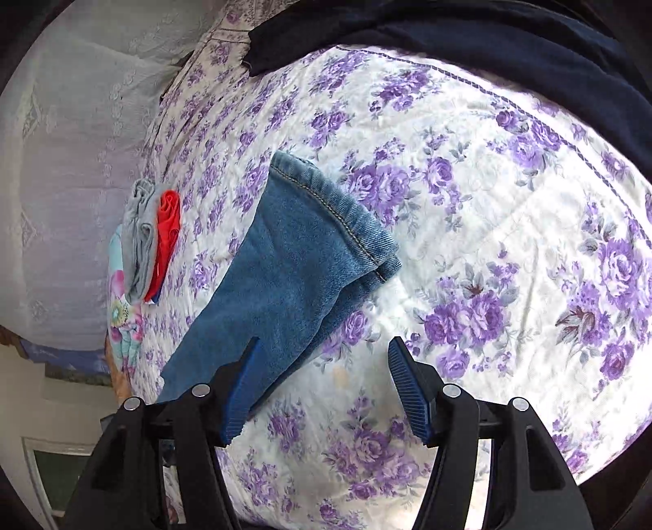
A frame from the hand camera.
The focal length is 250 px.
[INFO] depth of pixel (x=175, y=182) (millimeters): 505
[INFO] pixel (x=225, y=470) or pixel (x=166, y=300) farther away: pixel (x=166, y=300)
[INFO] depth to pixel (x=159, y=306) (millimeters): 493
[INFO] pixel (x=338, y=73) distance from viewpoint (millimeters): 189
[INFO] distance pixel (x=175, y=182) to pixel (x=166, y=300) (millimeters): 293
